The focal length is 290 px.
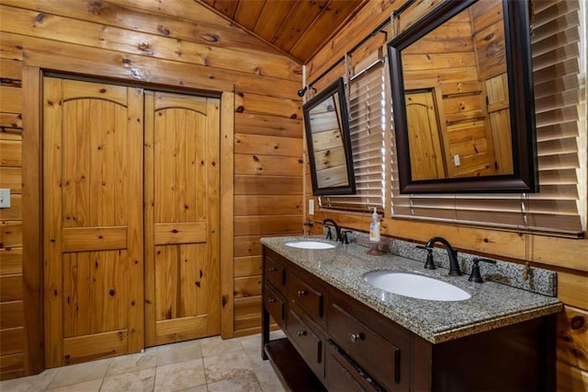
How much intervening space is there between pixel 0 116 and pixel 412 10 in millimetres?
2534

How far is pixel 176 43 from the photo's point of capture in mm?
2240

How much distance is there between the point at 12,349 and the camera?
6.17 ft

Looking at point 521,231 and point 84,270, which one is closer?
point 521,231

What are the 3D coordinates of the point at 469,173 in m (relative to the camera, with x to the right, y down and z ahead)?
(0.69, -0.09, 1.16)

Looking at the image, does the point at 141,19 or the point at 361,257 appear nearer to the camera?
the point at 361,257

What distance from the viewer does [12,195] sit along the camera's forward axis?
1871 mm

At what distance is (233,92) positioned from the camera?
2.41m

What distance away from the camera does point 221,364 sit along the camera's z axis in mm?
2025

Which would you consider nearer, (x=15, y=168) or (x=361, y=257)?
(x=361, y=257)

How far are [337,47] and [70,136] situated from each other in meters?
2.02

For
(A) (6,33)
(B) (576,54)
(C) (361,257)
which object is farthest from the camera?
(A) (6,33)

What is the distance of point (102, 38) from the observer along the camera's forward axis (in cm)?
206

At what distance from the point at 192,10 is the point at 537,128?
95.0 inches

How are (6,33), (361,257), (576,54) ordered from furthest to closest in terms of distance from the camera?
1. (6,33)
2. (361,257)
3. (576,54)

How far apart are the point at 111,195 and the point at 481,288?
2.29 m

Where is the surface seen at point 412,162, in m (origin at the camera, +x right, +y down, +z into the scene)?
(0.57, -0.16, 1.42)

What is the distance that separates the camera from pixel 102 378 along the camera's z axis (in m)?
1.88

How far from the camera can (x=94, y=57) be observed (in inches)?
80.2

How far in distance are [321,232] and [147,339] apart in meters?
1.58

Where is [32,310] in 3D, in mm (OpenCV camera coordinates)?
(-1714, 750, 1908)

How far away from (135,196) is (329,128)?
1509 millimetres

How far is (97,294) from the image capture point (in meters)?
2.10
